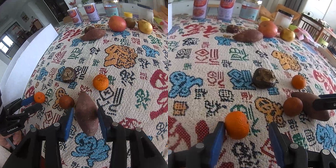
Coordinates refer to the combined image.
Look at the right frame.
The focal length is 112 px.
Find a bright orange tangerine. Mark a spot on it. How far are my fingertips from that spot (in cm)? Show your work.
Where the fingertips would meet: at (245, 124), depth ≈ 13.1 cm
Bright orange tangerine: at (237, 124), depth ≈ 11.2 cm
Ahead = object depth - fingertip depth = 11.2 - 13.1 = -1.9 cm
Right of the fingertips ≈ -0.9 cm
Down from the fingertips ≈ -0.5 cm
Distance = √(ahead² + right² + down²) = √((-1.9)² + (-0.9)² + (-0.5)²) = 2.2 cm
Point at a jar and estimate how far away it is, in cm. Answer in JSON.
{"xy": [250, 10], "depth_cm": 38.6}
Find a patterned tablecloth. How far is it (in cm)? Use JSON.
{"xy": [193, 77], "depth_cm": 17.0}
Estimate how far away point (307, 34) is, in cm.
50.7
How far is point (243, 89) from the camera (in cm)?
18.1
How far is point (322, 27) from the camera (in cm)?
140.3
